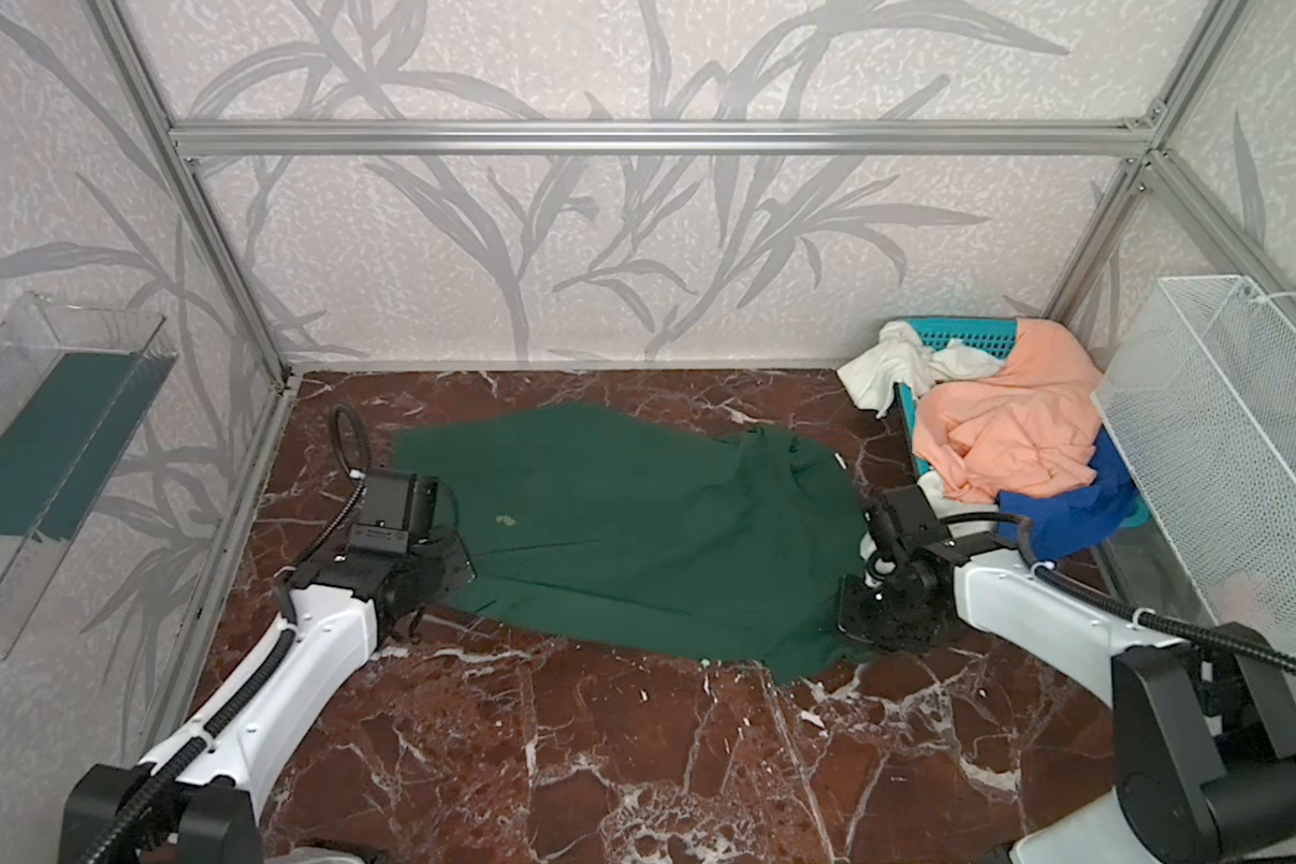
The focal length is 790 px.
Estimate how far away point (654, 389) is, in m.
1.22
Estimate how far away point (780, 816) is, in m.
0.82
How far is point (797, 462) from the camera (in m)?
1.10
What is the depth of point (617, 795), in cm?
83.6
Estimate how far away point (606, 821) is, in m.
0.82
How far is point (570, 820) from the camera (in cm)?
82.1
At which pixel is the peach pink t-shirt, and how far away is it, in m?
(1025, 427), 1.035 m
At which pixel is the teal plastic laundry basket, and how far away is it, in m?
(995, 338), 1.173 m
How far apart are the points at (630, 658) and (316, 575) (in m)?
0.44
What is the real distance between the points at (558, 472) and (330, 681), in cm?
57.1
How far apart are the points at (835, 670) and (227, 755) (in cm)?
67.6
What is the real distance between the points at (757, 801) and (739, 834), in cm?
3.9
